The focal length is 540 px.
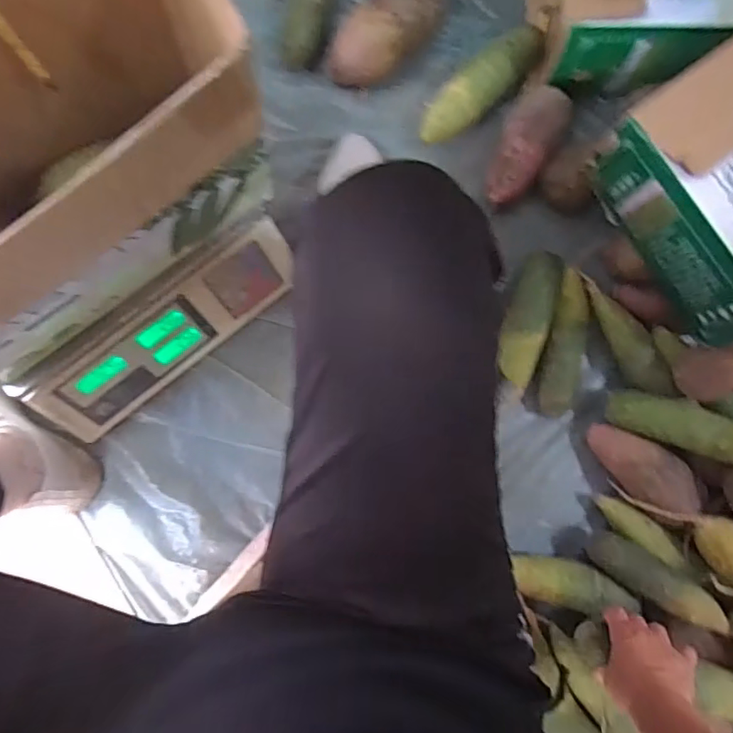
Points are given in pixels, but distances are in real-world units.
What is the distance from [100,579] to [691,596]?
0.71 metres

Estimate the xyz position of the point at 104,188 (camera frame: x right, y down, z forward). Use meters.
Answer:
(-0.163, -0.110, 0.332)

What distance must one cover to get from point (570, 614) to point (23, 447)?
0.69 m

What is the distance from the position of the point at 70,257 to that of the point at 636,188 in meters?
0.55

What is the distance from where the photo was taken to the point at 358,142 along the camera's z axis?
0.69m

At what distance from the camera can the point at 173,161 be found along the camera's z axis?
36.8 cm

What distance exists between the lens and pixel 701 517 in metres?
0.66

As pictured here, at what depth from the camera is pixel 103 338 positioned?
58.9cm

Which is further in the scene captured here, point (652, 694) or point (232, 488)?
point (232, 488)

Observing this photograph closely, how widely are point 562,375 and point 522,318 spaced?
0.300 feet

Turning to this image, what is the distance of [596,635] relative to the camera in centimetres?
60.8

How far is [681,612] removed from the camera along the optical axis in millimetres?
645

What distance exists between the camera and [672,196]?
545 mm

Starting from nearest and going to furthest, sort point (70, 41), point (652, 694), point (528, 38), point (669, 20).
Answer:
point (70, 41), point (652, 694), point (669, 20), point (528, 38)

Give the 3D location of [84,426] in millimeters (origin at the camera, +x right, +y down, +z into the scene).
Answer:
(-334, 71, 637)

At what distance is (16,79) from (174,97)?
0.591 feet

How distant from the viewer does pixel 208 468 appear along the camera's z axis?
684 mm

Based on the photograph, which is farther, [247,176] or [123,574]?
[123,574]

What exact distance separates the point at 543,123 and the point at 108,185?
0.55 metres

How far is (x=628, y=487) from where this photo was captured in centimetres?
69.5

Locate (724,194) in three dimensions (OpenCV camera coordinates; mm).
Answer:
(355, -170, 528)

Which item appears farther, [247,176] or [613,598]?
[613,598]

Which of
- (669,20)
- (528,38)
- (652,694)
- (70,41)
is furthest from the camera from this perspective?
(528,38)
